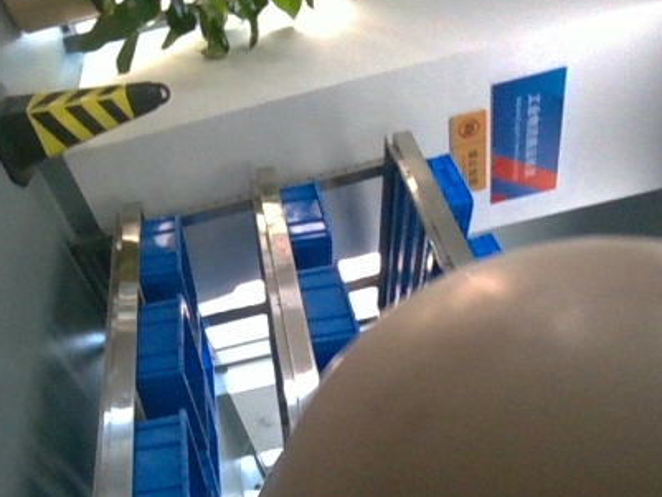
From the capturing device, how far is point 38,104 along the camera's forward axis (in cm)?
237.9

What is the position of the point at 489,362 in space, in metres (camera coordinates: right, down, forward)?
(0.019, 0.014, 0.081)

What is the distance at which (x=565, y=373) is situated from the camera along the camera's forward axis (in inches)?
3.03

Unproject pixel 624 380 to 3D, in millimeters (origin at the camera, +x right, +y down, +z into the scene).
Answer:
(32, 15, 74)

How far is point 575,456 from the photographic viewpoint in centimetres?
7.0

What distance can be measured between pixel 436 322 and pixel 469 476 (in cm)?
2.3

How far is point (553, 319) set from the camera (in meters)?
0.08

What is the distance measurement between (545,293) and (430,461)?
0.087ft

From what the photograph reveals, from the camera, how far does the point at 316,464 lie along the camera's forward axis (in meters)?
0.09

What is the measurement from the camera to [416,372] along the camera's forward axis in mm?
84

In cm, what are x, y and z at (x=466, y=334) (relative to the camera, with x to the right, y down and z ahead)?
(1.7, 1.1, 8.5)

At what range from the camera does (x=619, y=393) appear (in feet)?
0.24

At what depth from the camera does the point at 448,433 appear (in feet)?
0.25

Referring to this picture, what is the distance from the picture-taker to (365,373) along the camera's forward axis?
8.9 cm
